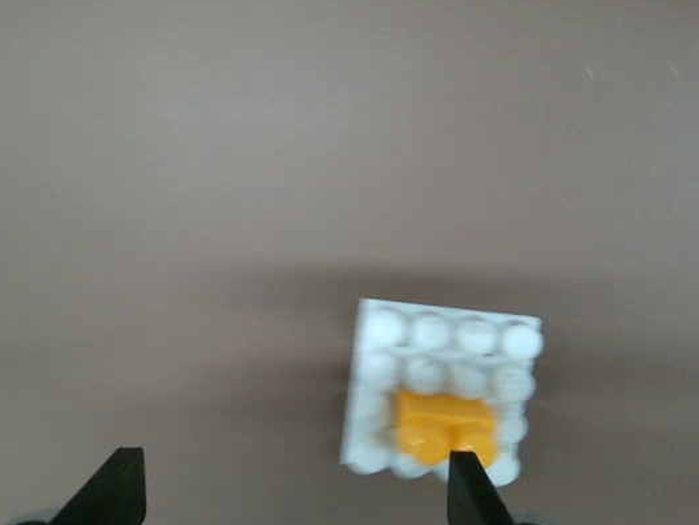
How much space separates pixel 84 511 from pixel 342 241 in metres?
0.28

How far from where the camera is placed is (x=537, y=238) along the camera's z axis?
37.6cm

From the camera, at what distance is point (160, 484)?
0.40 m

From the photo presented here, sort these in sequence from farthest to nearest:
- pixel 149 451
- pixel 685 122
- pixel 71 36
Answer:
1. pixel 149 451
2. pixel 685 122
3. pixel 71 36

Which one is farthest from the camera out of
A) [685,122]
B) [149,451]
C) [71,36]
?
[149,451]

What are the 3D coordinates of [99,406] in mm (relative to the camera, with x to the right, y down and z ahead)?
(-192, 110, 385)

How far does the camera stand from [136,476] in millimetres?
143

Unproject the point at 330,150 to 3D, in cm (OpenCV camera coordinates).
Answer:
(-1.4, -7.8, 36.1)

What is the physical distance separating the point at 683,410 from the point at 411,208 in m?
0.26

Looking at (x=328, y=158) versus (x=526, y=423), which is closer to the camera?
(x=328, y=158)

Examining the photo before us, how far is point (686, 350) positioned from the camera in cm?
39.3

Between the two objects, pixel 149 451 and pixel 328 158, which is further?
pixel 149 451

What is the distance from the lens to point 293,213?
1.205 ft

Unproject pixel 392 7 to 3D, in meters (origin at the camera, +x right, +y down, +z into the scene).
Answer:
(0.029, -0.172, 0.348)

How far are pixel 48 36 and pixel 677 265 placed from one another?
0.47 metres

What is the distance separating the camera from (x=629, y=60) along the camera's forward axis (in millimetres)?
359

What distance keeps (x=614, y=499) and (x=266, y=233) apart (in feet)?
1.13

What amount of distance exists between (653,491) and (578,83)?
319mm

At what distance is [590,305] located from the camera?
1.263ft

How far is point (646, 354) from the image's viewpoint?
392mm

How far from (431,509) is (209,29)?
393 millimetres

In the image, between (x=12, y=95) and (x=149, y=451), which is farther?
(x=149, y=451)

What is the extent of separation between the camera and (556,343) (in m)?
0.39
